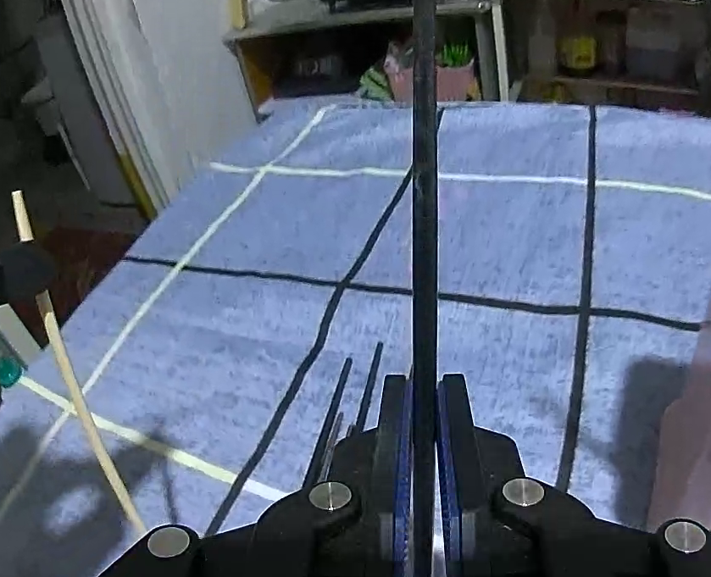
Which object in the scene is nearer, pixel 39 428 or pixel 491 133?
pixel 39 428

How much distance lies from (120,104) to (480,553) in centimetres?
139.8

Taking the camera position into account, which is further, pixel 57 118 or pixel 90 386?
pixel 57 118

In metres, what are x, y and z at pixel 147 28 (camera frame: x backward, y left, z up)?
(-1.090, 0.525, 0.620)

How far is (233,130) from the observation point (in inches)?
57.18

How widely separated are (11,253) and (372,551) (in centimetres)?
14.7

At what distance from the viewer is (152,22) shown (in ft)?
3.596

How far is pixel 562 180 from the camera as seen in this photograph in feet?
1.343

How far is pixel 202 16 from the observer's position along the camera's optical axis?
1215 mm

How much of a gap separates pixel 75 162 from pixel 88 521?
2274 mm

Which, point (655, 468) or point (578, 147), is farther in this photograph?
point (578, 147)

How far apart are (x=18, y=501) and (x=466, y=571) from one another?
0.349 metres

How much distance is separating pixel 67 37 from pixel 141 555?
1922mm

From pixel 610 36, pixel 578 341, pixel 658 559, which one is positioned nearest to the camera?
pixel 658 559

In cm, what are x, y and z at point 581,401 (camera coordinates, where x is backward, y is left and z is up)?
(-25.7, -12.0, -6.2)

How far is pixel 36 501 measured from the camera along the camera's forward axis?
0.283 metres

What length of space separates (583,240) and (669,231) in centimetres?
7.0

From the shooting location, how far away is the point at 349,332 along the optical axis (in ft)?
1.106

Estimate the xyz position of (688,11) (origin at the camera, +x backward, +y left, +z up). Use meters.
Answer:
(-1.081, -0.908, 0.772)

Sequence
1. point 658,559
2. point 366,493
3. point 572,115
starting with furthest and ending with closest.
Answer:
point 572,115 → point 366,493 → point 658,559

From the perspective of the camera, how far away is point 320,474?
0.861 ft

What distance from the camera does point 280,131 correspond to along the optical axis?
1.971 ft

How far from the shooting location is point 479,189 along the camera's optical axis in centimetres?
42.7
